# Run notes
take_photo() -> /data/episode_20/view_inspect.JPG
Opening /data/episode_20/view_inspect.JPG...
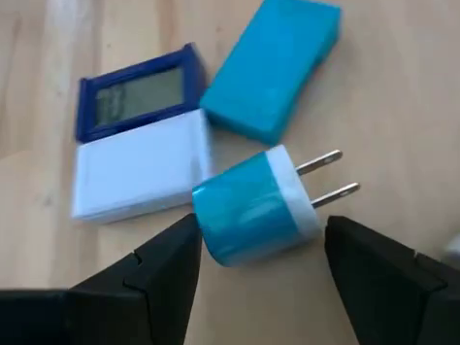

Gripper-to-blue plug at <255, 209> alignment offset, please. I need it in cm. left: 0.4cm / up: 1.2cm
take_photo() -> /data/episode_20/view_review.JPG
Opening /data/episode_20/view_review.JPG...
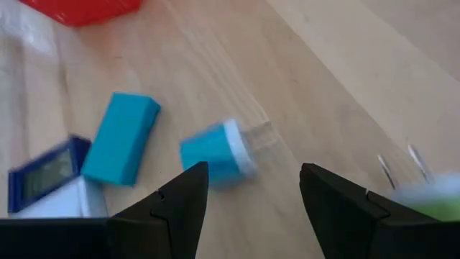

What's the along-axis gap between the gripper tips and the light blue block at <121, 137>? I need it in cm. 5.2cm
